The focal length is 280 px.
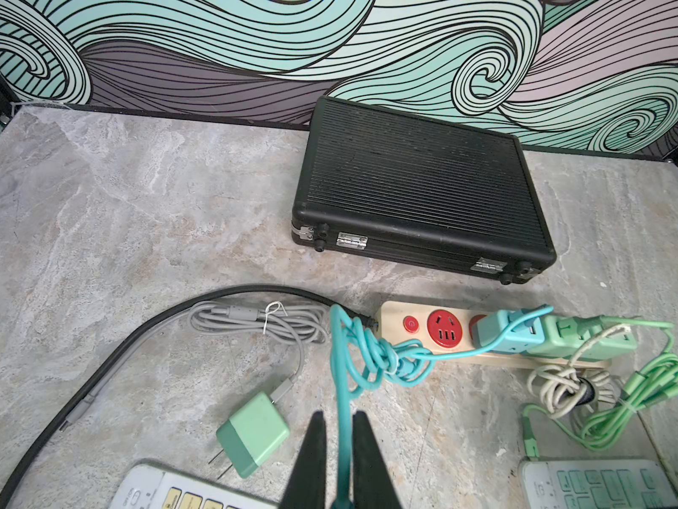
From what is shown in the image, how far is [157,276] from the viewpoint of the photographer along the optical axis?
305 mm

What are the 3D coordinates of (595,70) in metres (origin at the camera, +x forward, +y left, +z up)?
(0.456, -0.406, 0.273)

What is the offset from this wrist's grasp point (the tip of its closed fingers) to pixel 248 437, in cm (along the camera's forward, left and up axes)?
(12.9, 7.2, -8.3)

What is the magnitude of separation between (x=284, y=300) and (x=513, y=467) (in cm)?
26.5

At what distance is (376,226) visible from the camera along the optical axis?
0.986 ft

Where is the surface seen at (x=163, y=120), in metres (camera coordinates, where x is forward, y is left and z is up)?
(0.421, 0.256, 0.184)

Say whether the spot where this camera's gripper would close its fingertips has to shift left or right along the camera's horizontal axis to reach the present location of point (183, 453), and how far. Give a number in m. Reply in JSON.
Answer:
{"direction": "left", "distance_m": 0.129}

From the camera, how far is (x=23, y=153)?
0.359 m

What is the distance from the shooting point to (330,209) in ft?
0.982

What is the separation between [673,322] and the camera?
1.203 ft

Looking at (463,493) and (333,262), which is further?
(333,262)

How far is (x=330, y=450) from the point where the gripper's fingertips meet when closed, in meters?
0.189

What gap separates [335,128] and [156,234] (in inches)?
9.69

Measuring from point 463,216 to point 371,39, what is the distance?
0.272 meters

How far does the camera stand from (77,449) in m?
0.225

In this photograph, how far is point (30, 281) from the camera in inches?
11.19

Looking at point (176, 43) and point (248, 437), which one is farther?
point (176, 43)

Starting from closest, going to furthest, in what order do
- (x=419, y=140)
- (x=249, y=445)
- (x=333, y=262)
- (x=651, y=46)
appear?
1. (x=249, y=445)
2. (x=333, y=262)
3. (x=419, y=140)
4. (x=651, y=46)

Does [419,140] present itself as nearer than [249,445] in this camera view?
No

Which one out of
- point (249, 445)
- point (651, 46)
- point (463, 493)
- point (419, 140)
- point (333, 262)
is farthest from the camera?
point (651, 46)

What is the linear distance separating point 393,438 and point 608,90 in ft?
2.040

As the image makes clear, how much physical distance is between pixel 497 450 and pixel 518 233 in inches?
8.22

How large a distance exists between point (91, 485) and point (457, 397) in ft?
1.044

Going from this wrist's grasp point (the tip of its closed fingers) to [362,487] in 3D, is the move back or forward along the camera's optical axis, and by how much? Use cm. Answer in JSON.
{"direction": "back", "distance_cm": 3.1}

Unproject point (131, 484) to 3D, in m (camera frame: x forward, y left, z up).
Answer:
(0.217, 0.160, -0.167)

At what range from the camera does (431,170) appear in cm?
35.1

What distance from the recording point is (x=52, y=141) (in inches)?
14.71
